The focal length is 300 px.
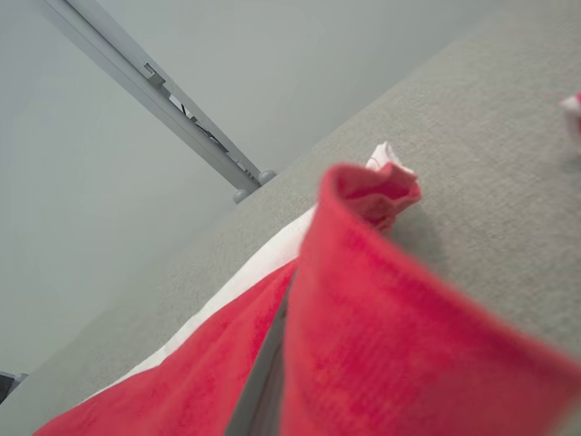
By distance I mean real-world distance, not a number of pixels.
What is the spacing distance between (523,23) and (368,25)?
0.353 metres

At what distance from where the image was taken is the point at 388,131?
8.69 inches

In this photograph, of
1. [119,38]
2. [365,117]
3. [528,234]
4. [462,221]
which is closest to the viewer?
[528,234]

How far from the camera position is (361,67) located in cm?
54.7

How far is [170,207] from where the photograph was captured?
669mm

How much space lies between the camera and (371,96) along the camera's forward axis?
1.891ft

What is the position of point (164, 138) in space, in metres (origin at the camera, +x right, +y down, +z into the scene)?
(-0.232, -0.146, 0.583)

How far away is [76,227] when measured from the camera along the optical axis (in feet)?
2.191

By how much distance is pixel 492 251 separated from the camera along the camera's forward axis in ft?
0.367

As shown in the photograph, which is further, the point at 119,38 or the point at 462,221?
the point at 119,38

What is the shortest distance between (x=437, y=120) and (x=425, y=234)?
0.094 meters

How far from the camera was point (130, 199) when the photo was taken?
25.38 inches

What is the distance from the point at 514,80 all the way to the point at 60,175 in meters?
0.710

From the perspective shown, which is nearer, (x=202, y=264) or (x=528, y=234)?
(x=528, y=234)

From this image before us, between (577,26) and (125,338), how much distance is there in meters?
0.402

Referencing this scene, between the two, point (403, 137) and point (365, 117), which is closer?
point (403, 137)

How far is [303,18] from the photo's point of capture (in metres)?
0.496

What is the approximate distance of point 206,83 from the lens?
1.764 feet

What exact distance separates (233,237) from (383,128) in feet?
0.498

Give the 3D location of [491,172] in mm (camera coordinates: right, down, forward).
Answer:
(96, -22, 138)

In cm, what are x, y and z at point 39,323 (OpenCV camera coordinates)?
(-68.3, 28.5, 82.0)

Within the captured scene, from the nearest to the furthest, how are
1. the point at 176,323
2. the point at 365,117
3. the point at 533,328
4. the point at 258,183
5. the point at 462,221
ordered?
1. the point at 533,328
2. the point at 462,221
3. the point at 176,323
4. the point at 365,117
5. the point at 258,183

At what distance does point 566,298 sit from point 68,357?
44.6 centimetres
